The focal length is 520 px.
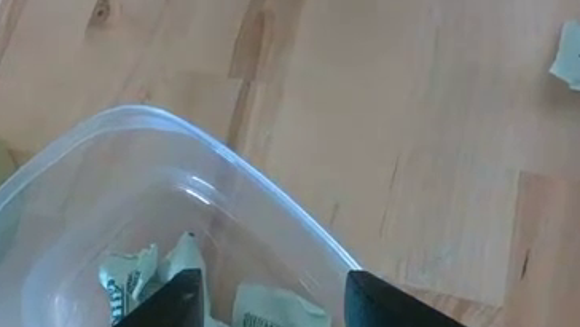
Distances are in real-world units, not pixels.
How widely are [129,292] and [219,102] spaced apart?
0.080 m

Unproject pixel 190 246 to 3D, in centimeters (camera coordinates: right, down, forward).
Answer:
(-3.2, 2.7, 16.3)

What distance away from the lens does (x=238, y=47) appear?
20.8 centimetres

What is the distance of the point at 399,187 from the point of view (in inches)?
7.36

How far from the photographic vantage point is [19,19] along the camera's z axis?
0.215 metres

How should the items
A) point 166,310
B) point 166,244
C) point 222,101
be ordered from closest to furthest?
point 166,310 < point 166,244 < point 222,101

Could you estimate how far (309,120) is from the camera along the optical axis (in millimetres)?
197

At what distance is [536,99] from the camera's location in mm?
198

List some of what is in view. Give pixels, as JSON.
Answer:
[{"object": "clear bin", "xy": [58, 254]}]

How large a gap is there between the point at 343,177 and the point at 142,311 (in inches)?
4.64

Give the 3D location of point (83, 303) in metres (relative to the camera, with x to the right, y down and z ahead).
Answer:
(-0.073, 0.049, 0.172)

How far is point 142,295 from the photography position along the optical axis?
159mm

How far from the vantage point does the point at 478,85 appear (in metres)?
0.200

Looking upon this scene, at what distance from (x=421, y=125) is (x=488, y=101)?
26 mm

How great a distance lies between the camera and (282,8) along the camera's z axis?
21.4 centimetres

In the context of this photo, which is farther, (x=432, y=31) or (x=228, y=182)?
(x=432, y=31)

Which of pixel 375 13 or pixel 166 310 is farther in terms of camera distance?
pixel 375 13

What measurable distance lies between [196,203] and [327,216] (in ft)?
0.154
